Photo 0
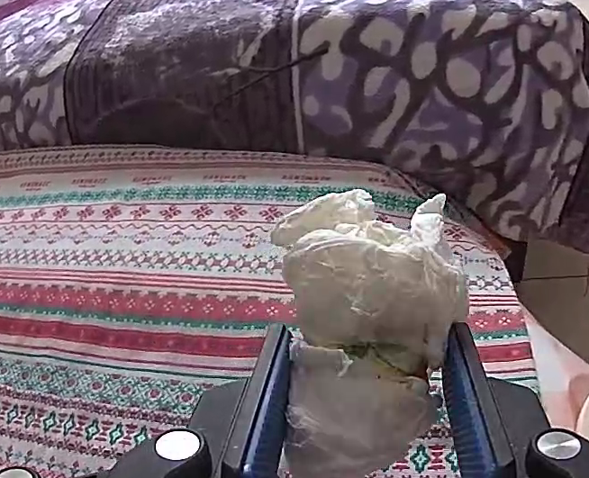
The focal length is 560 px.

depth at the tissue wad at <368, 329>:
111 mm
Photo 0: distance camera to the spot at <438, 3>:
466 mm
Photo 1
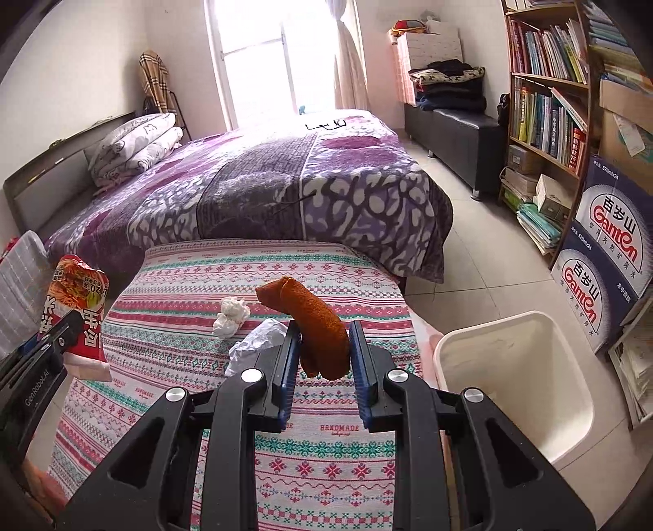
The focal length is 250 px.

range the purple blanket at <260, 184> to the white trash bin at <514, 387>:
670 mm
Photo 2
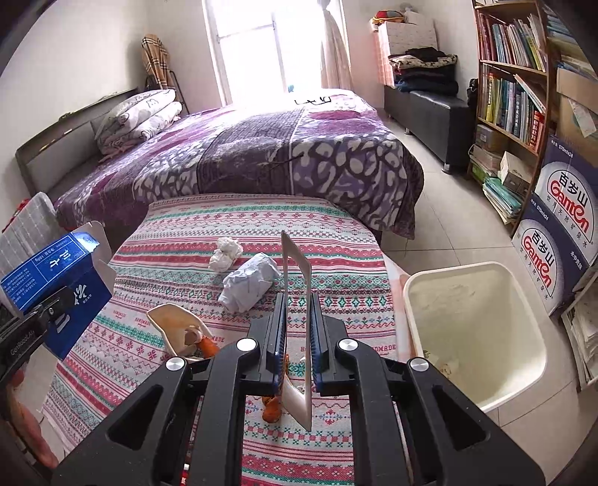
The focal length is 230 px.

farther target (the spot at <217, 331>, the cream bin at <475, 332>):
the cream bin at <475, 332>
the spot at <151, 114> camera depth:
1278 mm
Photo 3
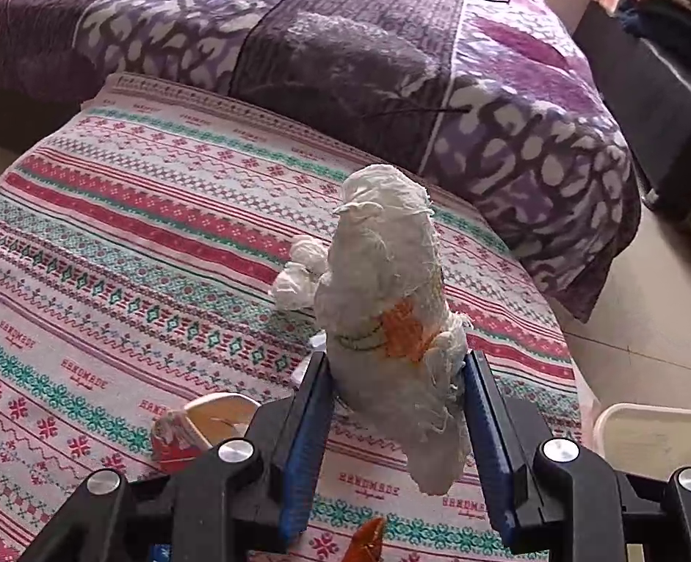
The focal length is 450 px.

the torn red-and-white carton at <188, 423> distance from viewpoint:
193 mm
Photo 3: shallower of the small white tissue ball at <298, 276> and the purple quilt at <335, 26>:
the small white tissue ball
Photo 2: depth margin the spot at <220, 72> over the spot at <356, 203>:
1416 mm
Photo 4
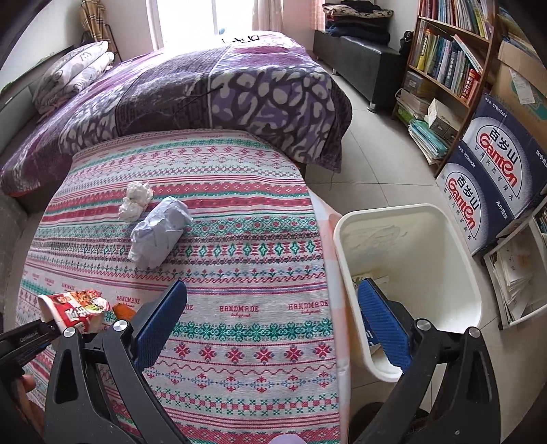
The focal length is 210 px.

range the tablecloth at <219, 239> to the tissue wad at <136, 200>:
133 mm
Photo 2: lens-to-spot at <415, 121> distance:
1276 mm
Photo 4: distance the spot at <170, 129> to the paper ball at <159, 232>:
320 mm
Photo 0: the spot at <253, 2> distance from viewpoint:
545 mm
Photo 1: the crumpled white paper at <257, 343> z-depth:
265 mm
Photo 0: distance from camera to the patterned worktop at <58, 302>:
382 mm
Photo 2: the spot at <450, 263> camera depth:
614 mm
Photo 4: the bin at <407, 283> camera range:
366 mm
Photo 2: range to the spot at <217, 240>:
398 mm
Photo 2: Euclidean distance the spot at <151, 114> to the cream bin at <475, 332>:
2109 mm
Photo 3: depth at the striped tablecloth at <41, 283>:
307 mm
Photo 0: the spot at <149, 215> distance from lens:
442 mm
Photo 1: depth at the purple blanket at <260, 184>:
523 mm
